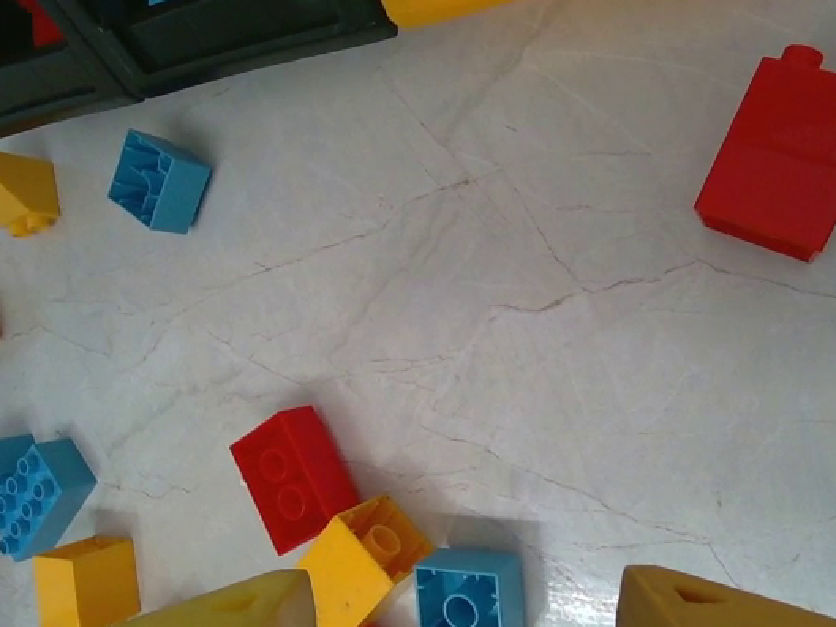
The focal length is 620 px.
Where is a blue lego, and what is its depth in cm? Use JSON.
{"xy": [470, 591], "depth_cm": 20.6}
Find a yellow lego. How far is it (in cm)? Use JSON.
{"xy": [369, 548], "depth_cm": 22.0}
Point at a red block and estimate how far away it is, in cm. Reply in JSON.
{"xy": [291, 465], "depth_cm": 23.5}
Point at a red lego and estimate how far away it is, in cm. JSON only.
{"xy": [806, 130], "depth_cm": 14.4}
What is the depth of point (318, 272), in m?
0.249
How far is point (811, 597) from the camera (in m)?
0.178
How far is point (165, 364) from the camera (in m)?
0.293
